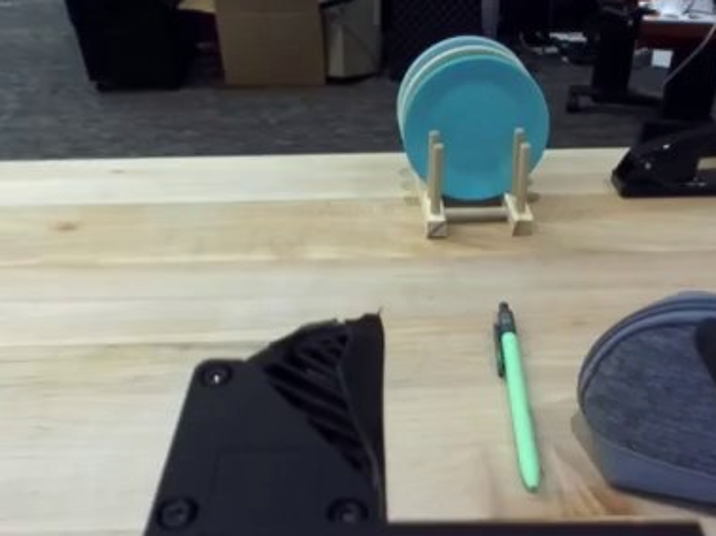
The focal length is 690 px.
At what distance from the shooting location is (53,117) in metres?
3.02

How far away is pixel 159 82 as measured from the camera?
10.645 feet

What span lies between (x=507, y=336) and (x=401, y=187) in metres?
0.22

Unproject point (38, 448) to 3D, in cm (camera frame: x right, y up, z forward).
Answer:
(-17.4, -9.9, 38.2)

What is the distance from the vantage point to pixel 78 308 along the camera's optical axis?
484mm

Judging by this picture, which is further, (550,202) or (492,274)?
(550,202)

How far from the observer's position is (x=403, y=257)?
519 millimetres

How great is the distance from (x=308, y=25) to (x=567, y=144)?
1257mm

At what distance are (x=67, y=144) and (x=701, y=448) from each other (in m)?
2.86

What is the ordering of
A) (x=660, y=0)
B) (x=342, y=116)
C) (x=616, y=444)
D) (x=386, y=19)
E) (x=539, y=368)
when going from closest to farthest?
(x=616, y=444), (x=539, y=368), (x=660, y=0), (x=342, y=116), (x=386, y=19)

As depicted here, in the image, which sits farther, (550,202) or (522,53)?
(522,53)

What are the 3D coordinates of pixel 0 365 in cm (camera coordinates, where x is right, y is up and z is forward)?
(-22.3, -6.1, 44.0)

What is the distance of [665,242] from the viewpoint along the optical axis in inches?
20.57

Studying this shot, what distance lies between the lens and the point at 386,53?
3322mm

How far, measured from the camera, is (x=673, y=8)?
1347mm

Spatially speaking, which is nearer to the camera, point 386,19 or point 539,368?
point 539,368

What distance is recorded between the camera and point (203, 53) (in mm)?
3639

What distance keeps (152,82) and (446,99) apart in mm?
2990

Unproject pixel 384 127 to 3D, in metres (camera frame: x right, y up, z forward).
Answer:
(0.111, 0.577, 2.832)

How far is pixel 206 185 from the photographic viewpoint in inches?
24.52

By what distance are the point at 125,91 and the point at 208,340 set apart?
10.117 feet

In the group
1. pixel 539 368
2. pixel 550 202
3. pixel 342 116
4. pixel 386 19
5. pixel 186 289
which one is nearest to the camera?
pixel 539 368

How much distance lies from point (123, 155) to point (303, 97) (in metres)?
0.86
